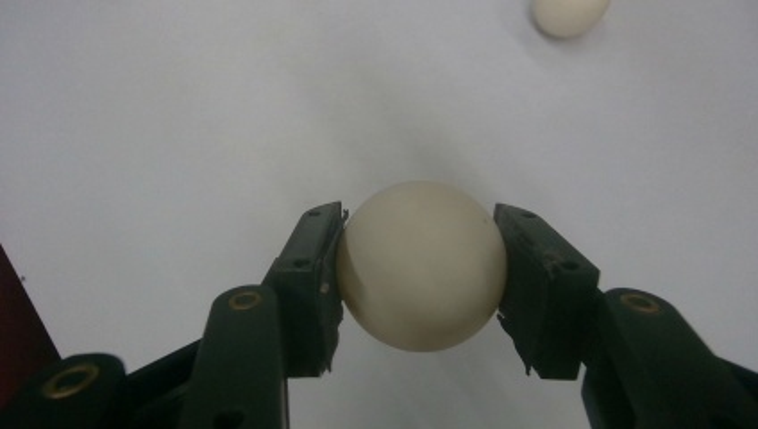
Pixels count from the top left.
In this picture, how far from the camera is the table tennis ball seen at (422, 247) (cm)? 8.3
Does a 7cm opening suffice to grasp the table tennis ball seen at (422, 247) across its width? Yes.
